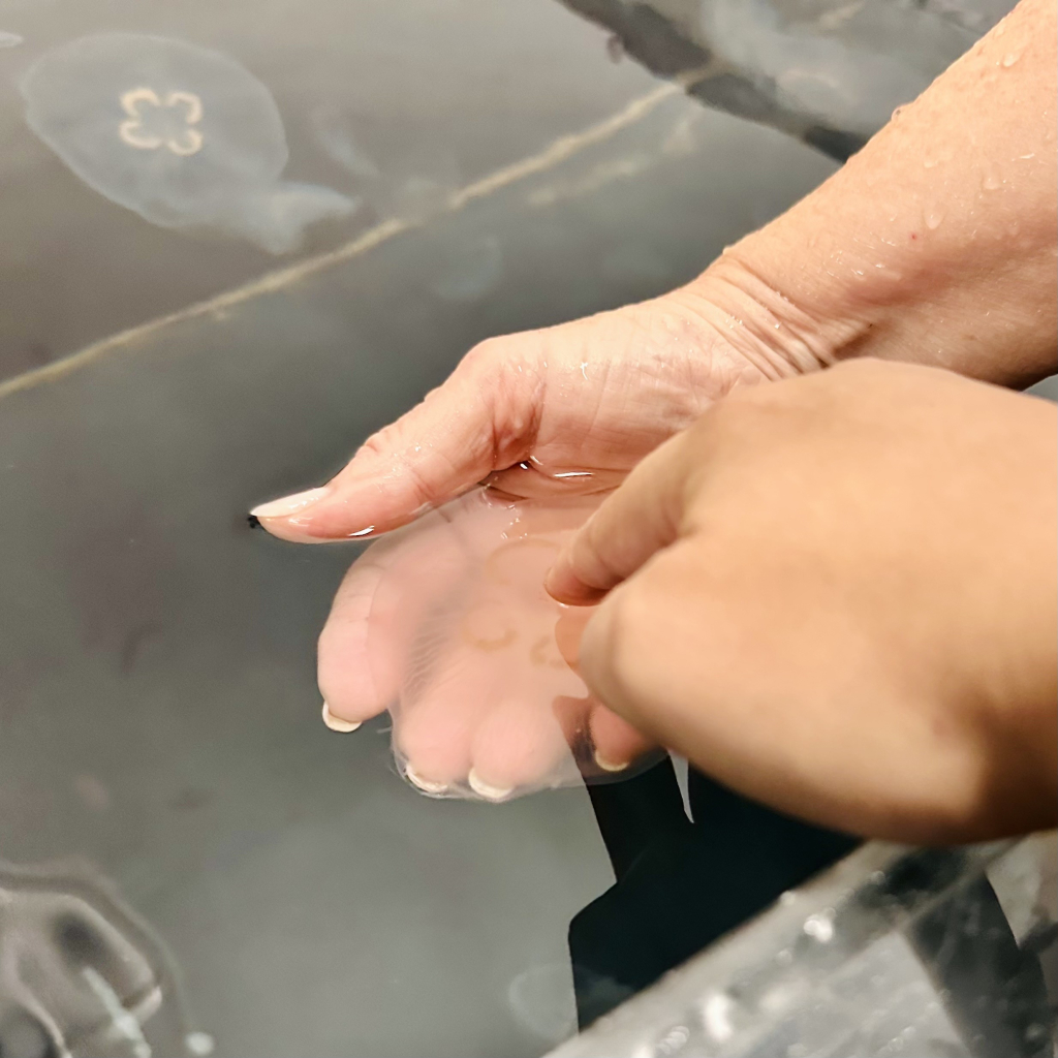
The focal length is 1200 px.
**Question:** For this image, is the translucent jellyfish bell at pixel (174,137) less than 200 mm away from the camera?
a. Yes
b. No
**Answer:** b. No

**Question:** For this image, is pixel (499,539) less than 900 mm away from the camera?
a. No
b. Yes
**Answer:** b. Yes

**Question:** For this image, is pixel (985,769) less than 130 mm away from the camera?
a. Yes
b. No
**Answer:** b. No

